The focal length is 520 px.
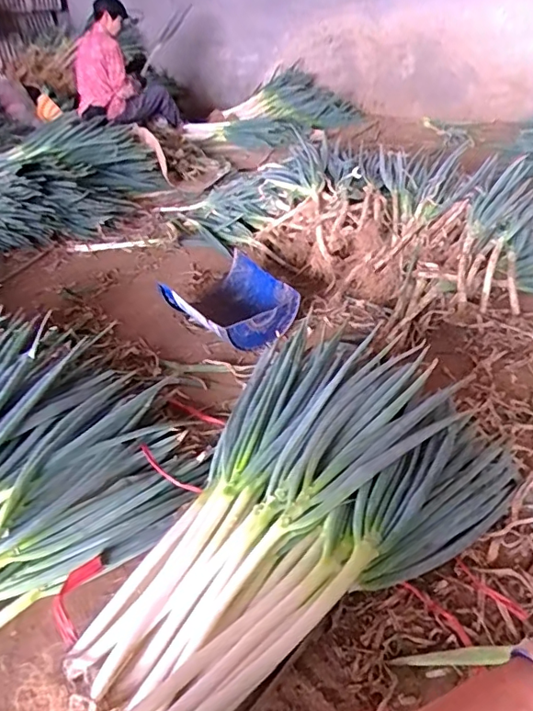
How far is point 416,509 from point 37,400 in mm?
875

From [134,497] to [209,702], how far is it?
1.738ft

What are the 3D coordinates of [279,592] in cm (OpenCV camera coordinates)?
(1.9, 34.7, 75.7)

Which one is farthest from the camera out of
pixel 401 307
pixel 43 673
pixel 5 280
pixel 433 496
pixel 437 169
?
pixel 5 280

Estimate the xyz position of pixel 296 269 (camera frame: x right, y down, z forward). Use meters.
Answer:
(0.119, -0.343, 2.071)

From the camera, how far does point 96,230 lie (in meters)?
2.623

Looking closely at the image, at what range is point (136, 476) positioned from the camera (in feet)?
3.777

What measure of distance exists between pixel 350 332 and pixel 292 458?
31.48 inches

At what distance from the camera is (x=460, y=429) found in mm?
996

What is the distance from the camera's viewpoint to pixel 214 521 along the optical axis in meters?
0.864

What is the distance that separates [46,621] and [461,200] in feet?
6.256

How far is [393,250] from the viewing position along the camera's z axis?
6.095ft

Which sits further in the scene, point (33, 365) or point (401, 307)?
point (401, 307)

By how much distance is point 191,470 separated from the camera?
115.6 cm

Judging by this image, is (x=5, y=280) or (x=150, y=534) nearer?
(x=150, y=534)

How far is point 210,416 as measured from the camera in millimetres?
1369

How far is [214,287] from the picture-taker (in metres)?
1.959

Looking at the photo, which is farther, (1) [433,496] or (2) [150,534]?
(2) [150,534]

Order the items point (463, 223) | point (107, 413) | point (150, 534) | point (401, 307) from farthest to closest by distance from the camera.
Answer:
1. point (463, 223)
2. point (401, 307)
3. point (107, 413)
4. point (150, 534)

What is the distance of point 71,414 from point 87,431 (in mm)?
84

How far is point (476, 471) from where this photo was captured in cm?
96.6

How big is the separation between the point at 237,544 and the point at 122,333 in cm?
107.5

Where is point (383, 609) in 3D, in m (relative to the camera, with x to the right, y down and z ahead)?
(0.201, 0.436, 0.889)
